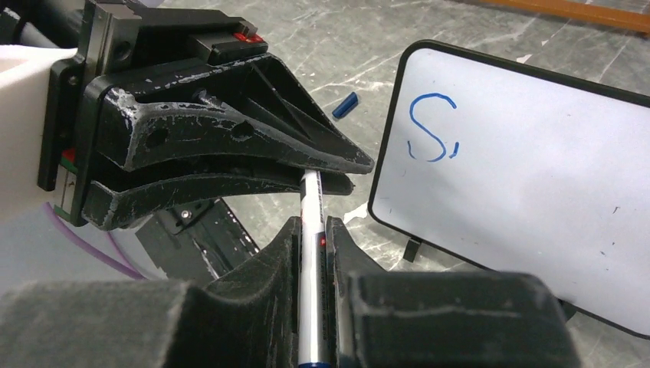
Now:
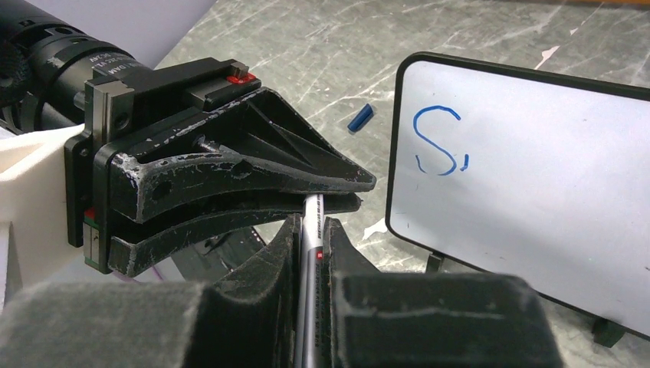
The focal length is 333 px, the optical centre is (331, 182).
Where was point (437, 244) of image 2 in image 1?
[416, 229]
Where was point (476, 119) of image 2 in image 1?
[470, 109]
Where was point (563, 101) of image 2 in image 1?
[552, 96]
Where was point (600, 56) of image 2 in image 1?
[565, 67]
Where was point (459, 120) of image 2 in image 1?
[455, 109]
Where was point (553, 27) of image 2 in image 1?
[527, 36]
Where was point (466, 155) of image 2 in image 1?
[457, 143]
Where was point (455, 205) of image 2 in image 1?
[439, 191]
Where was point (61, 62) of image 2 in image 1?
out of view
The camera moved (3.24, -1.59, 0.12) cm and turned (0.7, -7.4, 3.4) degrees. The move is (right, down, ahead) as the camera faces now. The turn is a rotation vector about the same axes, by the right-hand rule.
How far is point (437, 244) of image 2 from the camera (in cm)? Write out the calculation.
Same point in image 1: (416, 229)
Lens distortion: small
Corrected for the turn = (416, 229) rotated by (-0.7, 7.4, -3.4) degrees = (467, 229)
Disparity in x = 467 − 437 = 30 px
Pixels from centre = 467 − 331 = 136 px
Depth = (focal length × move right − pixels from centre × move ahead) / disparity = (333 × 3.24 − 136 × 0.12) / 30 = (1078.92 − 16.32) / 30 = 1062.6 / 30 = 35.4 cm
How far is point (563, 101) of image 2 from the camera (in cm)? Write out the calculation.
Same point in image 1: (552, 96)
Lens distortion: small
Corrected for the turn = (552, 96) rotated by (-0.7, 7.4, -3.4) degrees = (613, 76)
Disparity in x = 613 − 563 = 50 px
Pixels from centre = 613 − 331 = 282 px
Depth = (focal length × move right − pixels from centre × move ahead) / disparity = (333 × 3.24 − 282 × 0.12) / 50 = (1078.92 − 33.84) / 50 = 1045.08 / 50 = 20.9 cm
